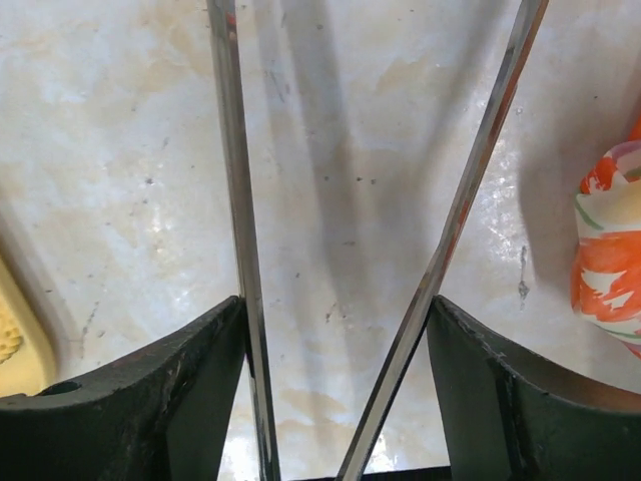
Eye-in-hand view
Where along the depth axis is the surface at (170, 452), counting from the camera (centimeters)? 8 centimeters
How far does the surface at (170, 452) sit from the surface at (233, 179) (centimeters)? 11 centimeters
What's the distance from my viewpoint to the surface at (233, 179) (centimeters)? 18 centimeters
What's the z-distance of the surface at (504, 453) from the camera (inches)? 3 inches
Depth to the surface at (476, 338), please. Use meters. 0.10 meters
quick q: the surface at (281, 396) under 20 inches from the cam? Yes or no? yes
